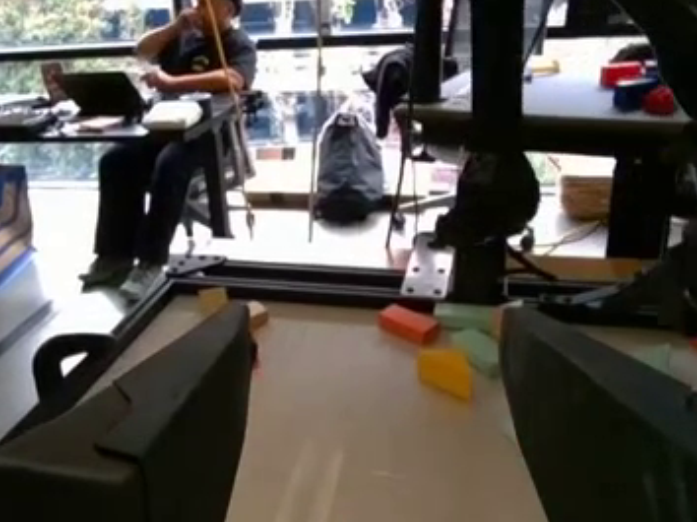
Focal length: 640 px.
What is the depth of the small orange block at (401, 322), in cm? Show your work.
Physical size ≈ 6.5 cm
Edge pixels: (378, 314), (436, 335)
Apparent size = √((436 - 378)² + (335 - 314)²) = 62 px
Distance from the camera = focal length · physical size / apparent size = 640 · 6.5 / 62 = 67.1 cm
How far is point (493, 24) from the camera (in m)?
0.592
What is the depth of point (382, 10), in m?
3.153
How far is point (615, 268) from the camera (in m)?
0.765
